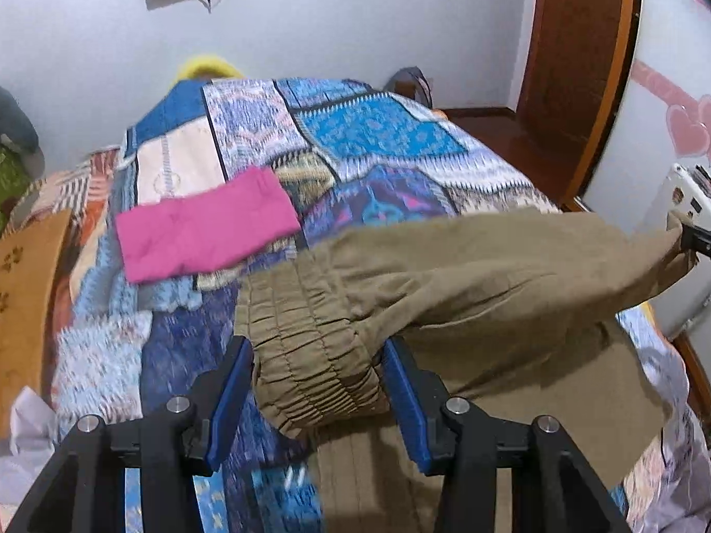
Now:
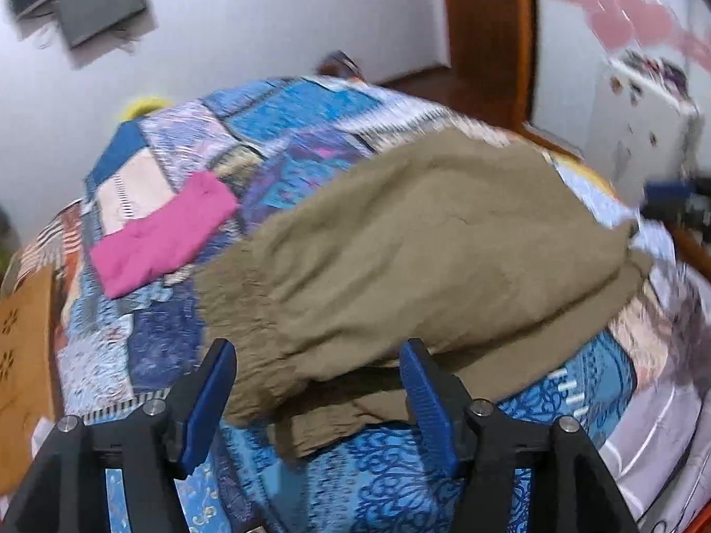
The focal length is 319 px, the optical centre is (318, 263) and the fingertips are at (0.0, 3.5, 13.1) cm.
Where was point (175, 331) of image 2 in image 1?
[204, 355]
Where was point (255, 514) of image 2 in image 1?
out of view
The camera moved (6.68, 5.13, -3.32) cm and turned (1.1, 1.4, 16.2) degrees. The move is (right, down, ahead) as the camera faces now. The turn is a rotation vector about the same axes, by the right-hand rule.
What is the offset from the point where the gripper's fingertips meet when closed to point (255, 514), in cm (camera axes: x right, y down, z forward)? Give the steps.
Match in image 1: out of view, so can't triangulate
Depth: about 14.5 cm
Right of the camera: about -3.8 cm
Down from the camera: about 15.1 cm
Offset = (right, down, depth) - fingertips = (-3.8, 15.1, 14.5) - (0.0, 3.5, 13.1) = (-3.8, 11.6, 1.4) cm
Between the fingers? no
